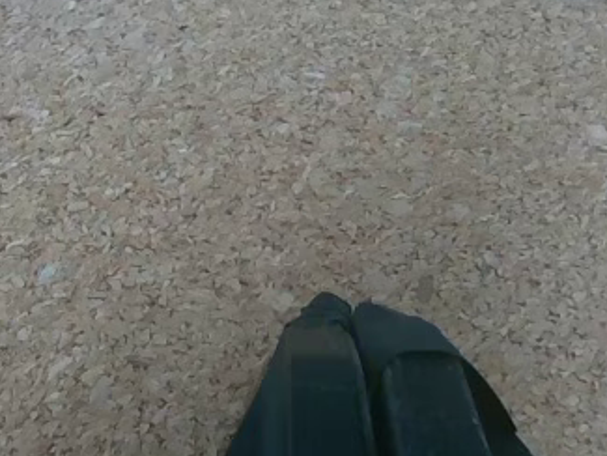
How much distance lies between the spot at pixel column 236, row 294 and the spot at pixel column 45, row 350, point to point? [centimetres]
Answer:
Around 2.8cm
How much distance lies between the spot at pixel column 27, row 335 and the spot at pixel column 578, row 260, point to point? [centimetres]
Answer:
Around 8.2cm
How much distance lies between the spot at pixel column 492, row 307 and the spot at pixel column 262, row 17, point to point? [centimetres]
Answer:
Around 6.9cm
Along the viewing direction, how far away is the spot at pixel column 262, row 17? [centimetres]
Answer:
Around 13.8cm
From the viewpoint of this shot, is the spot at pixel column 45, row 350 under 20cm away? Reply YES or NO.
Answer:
YES
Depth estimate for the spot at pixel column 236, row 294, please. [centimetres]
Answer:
Around 10.8cm
